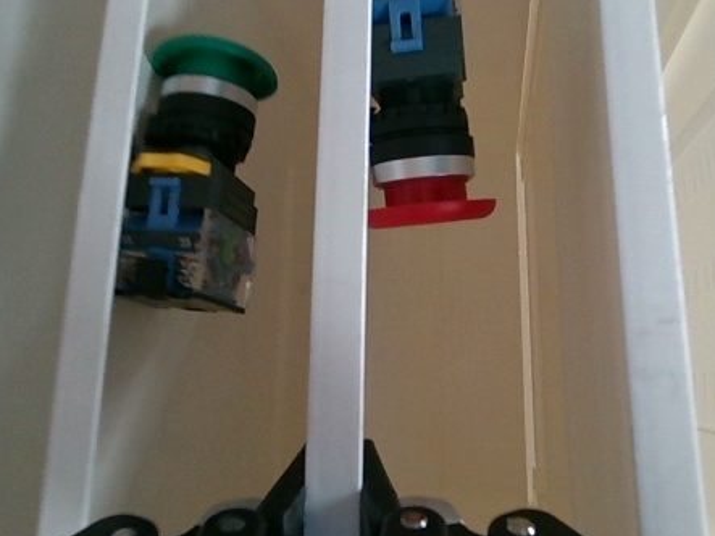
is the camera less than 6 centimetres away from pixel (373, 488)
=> nope
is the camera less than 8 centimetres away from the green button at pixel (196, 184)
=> nope
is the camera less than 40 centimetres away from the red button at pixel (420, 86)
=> yep
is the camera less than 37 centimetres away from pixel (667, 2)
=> yep
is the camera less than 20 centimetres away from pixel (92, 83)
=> nope
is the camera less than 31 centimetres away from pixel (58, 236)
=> yep
